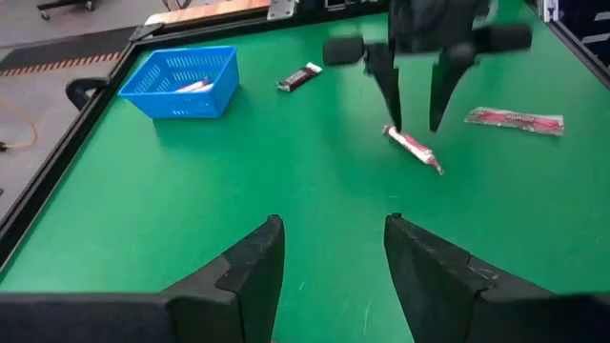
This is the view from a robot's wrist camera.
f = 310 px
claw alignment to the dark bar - Left: 0.02 m, then up: 0.03 m
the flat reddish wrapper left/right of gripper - Right
